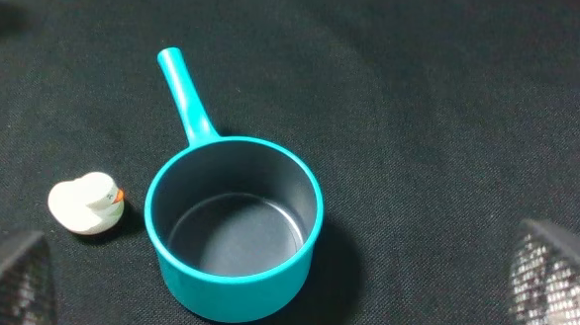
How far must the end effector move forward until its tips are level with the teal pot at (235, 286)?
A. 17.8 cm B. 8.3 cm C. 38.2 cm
A

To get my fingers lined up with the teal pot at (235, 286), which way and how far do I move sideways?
left 1.4 cm

